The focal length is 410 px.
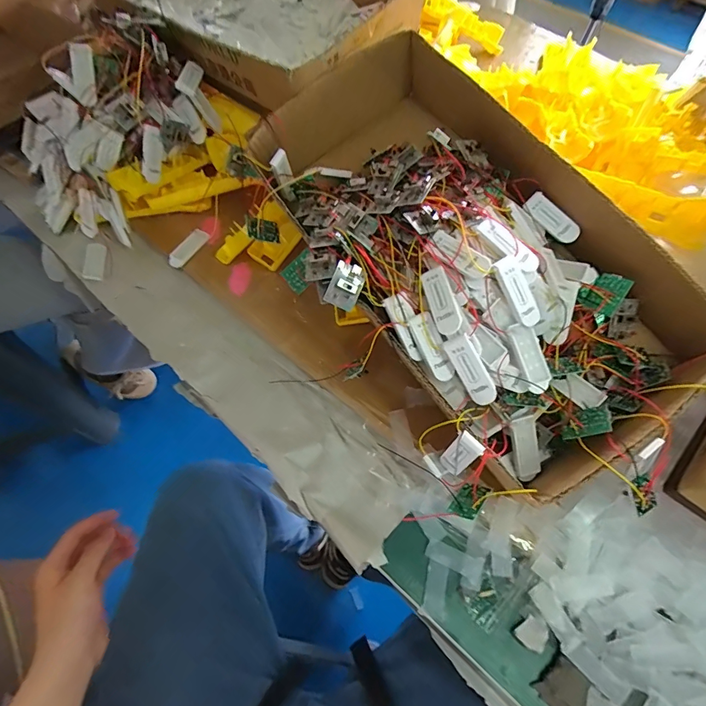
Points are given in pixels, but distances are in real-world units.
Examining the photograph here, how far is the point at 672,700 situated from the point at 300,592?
804mm

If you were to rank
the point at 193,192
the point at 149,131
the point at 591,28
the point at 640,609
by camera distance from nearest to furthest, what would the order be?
the point at 640,609
the point at 149,131
the point at 193,192
the point at 591,28

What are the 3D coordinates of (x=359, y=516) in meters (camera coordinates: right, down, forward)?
(0.006, 0.149, 0.370)

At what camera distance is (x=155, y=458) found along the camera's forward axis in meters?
1.27

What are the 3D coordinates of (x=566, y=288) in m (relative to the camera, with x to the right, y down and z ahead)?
(0.183, -0.055, 0.348)

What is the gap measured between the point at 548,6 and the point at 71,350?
195.0cm

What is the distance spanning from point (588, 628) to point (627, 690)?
43mm

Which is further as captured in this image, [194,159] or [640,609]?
[194,159]

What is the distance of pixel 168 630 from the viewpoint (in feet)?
1.60

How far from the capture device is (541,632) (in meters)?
0.33

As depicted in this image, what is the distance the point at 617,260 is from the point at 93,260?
0.56 meters

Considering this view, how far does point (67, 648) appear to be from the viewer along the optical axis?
14.18 inches

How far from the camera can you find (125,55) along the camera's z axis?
45.7 cm

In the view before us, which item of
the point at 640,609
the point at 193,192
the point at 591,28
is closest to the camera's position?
the point at 640,609

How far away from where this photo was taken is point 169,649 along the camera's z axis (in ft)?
1.53

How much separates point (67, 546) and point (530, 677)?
1.412 ft

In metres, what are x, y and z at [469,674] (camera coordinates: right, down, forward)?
(0.097, 0.268, 0.339)

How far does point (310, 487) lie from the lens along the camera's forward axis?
383 millimetres

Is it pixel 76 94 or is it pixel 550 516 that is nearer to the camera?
pixel 550 516

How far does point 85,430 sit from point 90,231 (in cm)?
92.6

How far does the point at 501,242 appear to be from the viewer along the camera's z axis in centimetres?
32.9

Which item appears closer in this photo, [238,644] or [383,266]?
[383,266]

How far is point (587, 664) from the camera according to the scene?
1.046 ft
